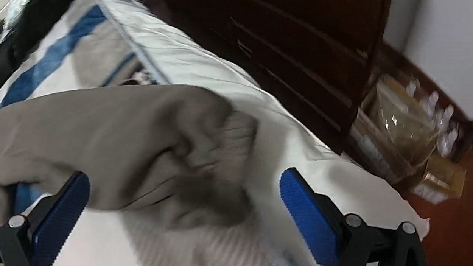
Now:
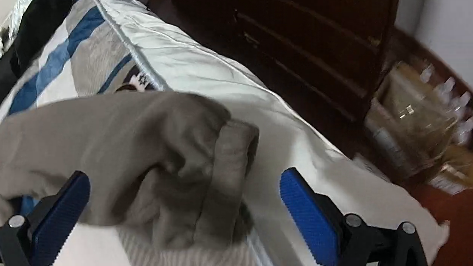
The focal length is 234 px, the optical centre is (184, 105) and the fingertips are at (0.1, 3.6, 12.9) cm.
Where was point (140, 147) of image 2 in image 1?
[152, 134]
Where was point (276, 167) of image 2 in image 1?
[272, 160]
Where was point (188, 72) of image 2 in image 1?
[191, 71]
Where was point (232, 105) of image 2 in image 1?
[234, 101]
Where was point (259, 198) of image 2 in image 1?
[257, 186]
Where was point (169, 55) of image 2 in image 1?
[172, 55]
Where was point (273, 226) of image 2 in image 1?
[271, 211]
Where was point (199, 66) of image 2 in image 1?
[201, 67]
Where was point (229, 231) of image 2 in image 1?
[232, 210]
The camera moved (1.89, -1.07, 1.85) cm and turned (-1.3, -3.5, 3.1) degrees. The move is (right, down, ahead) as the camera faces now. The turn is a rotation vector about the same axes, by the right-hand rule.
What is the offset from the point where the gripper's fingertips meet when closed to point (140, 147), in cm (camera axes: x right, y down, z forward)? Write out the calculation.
In image 1: (152, 134)
Lens distortion: small
Without the rotation = (152, 134) rotated by (1.3, 3.5, -3.1) degrees = (168, 130)
Shift in x = 168 − 140 = 28 px
Pixels from centre = 168 − 184 = -16 px
Depth = (focal length × move right − pixels from centre × move ahead) / shift = (234 × 1.89 − (-16) × 1.85) / 28 = (442.26 − (-29.6)) / 28 = 471.86 / 28 = 16.9 cm
Right of the camera = (x − centre x) × depth / focal length = (140 − 184) × 16.9 / 234 = -3.2 cm
Down from the camera = (y − centre y) × depth / focal length = (147 − 105) × 16.9 / 234 = 3.0 cm
From the fingertips = (right, down, depth) − fingertips = (-3.2, 3.0, 16.9) − (0.1, 3.6, 12.9) = (-3.3, -0.6, 4.0) cm
Is that point where the fingertips would close? no
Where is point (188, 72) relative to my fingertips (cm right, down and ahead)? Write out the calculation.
In image 1: (191, 71)
Lens distortion: small
Without the rotation = (191, 71) rotated by (1.3, 3.5, -3.1) degrees = (203, 65)
Shift in x = 203 − 188 = 15 px
Pixels from centre = 203 − 184 = 19 px
Depth = (focal length × move right − pixels from centre × move ahead) / shift = (234 × 1.89 − 19 × 1.85) / 15 = (442.26 − 35.15) / 15 = 407.11 / 15 = 27.1 cm
Right of the camera = (x − centre x) × depth / focal length = (188 − 184) × 27.1 / 234 = 0.5 cm
Down from the camera = (y − centre y) × depth / focal length = (72 − 105) × 27.1 / 234 = -3.8 cm
From the fingertips = (right, down, depth) − fingertips = (0.5, -3.8, 27.1) − (0.1, 3.6, 12.9) = (0.4, -7.4, 14.2) cm
Is that point where the fingertips would close? no
